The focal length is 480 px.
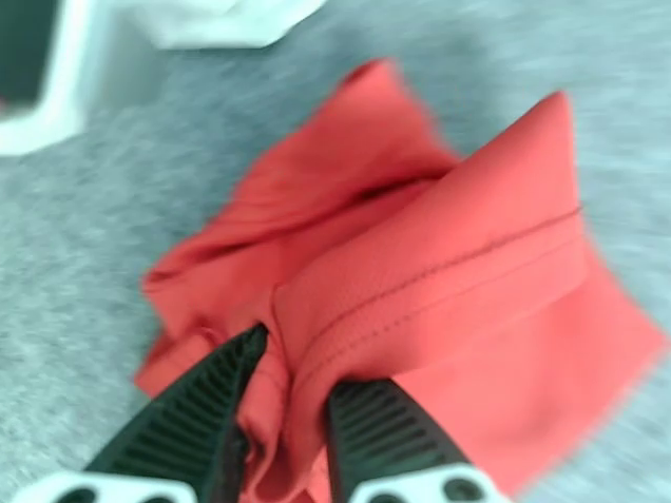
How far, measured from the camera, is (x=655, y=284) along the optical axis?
0.21 metres

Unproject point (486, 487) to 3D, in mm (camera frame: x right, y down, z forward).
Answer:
(24, 37, 77)

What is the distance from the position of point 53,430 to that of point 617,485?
0.816ft

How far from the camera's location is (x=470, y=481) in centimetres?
7.6

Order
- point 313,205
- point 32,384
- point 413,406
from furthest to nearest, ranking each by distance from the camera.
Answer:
point 32,384 > point 313,205 > point 413,406

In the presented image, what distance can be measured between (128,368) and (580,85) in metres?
0.24

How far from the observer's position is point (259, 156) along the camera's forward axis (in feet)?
0.71

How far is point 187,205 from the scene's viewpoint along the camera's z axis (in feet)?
0.71

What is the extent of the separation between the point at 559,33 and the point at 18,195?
0.836 feet

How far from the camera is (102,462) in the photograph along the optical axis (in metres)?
0.08

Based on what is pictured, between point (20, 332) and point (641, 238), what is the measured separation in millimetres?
277

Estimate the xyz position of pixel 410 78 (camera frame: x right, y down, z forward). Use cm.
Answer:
(3.4, -7.9, 21.8)

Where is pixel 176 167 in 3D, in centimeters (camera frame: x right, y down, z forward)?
(-7.2, -3.8, 21.7)

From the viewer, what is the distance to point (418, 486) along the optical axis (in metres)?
0.08

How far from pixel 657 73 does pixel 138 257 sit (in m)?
0.24

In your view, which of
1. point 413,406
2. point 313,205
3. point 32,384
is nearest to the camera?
point 413,406

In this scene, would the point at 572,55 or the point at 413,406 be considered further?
the point at 572,55

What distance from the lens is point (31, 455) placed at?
213mm

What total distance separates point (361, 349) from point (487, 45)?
170mm

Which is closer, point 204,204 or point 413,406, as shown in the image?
point 413,406

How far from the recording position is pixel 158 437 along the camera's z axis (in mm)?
85

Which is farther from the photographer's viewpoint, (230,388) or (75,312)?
(75,312)

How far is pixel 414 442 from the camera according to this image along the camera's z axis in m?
0.09
